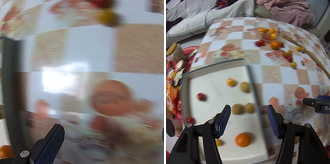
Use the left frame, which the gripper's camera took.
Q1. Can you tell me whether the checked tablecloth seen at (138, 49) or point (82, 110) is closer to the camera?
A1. Looks like the checked tablecloth seen at (138, 49).

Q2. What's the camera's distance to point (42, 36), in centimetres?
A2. Point (42, 36) sits about 20 centimetres away.

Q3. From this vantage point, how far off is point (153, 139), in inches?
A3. The camera is 5 inches from point (153, 139).

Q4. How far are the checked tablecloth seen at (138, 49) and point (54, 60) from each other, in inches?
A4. Estimated: 4 inches.

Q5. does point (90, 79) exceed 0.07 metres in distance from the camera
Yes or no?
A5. yes

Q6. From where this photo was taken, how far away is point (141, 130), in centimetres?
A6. 13 centimetres from the camera.

